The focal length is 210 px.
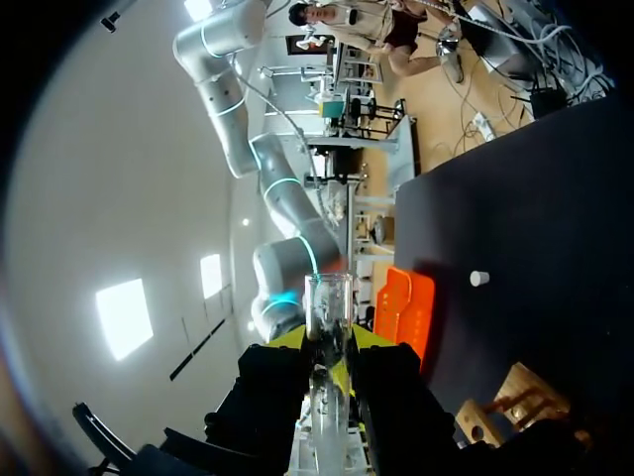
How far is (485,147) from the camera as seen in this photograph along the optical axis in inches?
8.84

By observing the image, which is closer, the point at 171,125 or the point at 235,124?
the point at 235,124

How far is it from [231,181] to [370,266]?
306.5cm

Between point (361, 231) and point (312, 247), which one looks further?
point (361, 231)

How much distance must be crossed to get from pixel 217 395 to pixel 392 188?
400.8 cm

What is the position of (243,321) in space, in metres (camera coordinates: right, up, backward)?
(-1.758, -1.527, -3.967)

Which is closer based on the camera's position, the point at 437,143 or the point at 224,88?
the point at 224,88

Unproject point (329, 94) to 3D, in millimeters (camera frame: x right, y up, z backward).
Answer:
(36, 2963, -3269)

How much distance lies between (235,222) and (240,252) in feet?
2.072

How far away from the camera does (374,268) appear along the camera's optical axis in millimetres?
3458

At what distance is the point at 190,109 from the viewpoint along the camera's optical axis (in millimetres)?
1846

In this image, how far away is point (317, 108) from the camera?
4.788 metres

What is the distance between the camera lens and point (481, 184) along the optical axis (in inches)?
9.87

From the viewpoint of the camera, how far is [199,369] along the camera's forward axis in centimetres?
215.7

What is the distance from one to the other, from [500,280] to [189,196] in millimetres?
2983

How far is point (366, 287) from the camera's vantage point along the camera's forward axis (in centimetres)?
361.0

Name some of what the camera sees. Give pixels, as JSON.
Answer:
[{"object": "tube", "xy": [327, 308]}]

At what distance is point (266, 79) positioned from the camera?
13.800 ft
